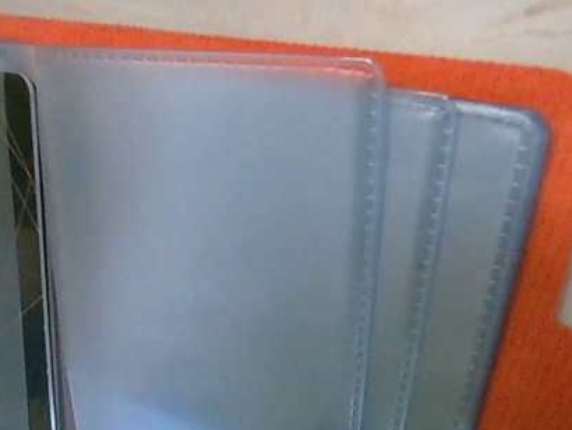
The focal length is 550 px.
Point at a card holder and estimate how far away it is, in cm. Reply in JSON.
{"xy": [501, 141], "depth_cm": 6.7}
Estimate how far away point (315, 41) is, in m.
0.076
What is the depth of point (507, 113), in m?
0.067
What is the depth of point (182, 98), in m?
0.082
